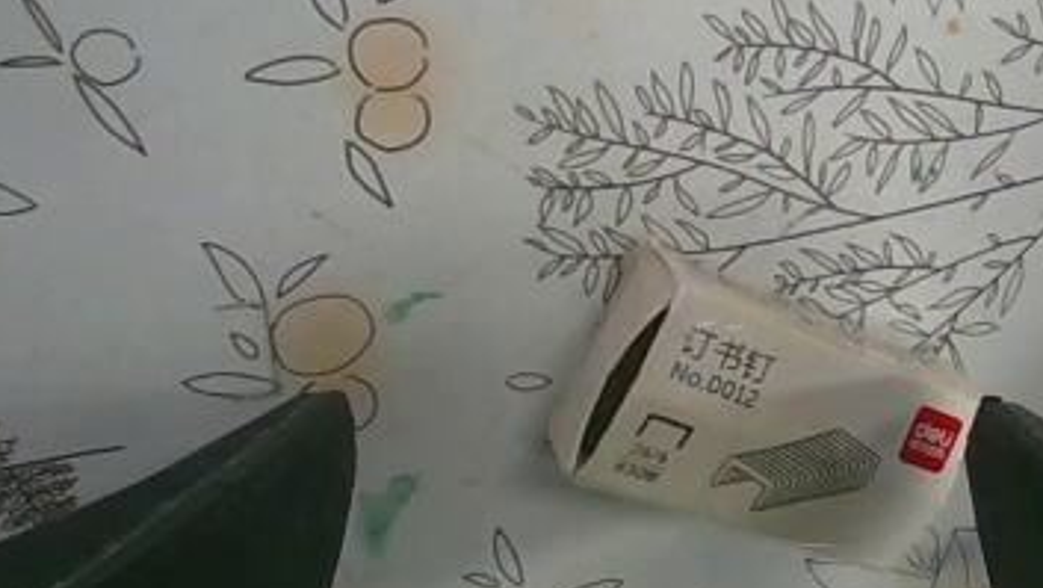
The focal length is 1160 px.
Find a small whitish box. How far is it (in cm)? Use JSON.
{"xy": [725, 406], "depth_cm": 14.9}
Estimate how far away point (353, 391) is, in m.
0.15
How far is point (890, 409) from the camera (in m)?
0.16
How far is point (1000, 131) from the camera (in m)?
0.17
